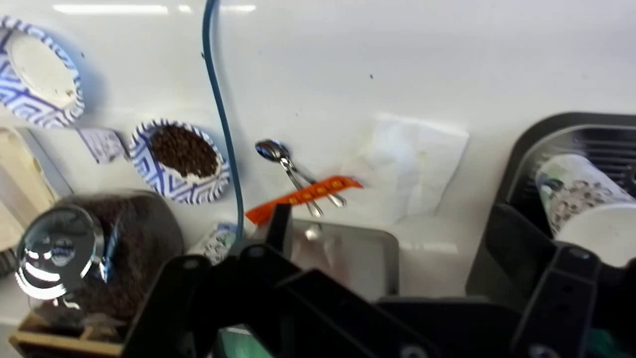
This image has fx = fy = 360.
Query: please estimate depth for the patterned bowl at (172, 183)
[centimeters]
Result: 58.4 cm
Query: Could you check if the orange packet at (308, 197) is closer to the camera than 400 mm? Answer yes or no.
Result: no
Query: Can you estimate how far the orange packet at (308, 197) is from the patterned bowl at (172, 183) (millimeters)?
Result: 223 mm
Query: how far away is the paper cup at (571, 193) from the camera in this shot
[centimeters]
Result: 36.8 cm
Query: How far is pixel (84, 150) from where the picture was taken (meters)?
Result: 0.602 m
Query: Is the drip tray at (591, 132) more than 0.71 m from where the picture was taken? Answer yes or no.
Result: no
